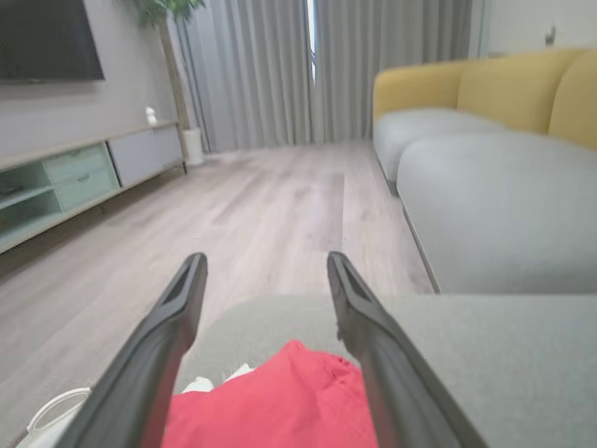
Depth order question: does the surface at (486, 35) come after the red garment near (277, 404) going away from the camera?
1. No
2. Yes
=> 2
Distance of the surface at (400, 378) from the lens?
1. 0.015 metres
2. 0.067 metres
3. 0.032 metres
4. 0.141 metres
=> 2
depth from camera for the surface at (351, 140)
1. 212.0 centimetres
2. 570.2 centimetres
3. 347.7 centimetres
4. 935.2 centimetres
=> 3
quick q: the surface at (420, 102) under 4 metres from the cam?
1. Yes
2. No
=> 1
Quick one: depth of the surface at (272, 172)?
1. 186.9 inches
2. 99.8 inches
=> 2
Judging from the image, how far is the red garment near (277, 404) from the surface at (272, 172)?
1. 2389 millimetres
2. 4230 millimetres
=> 1
